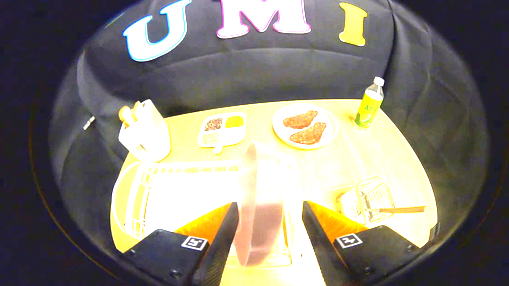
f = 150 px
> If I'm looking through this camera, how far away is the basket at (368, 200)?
0.236 m
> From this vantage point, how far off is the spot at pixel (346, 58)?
0.470 m
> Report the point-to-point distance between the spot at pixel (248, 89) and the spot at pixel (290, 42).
0.286 m
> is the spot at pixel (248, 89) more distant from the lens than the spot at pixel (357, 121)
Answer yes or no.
yes
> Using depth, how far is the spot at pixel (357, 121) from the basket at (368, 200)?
0.310 m
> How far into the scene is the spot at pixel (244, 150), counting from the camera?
0.427 m
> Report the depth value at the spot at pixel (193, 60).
0.457 m
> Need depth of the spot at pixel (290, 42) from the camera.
0.427 m
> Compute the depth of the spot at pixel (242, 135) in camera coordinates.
0.451 m
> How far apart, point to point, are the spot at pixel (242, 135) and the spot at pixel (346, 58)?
0.601 m
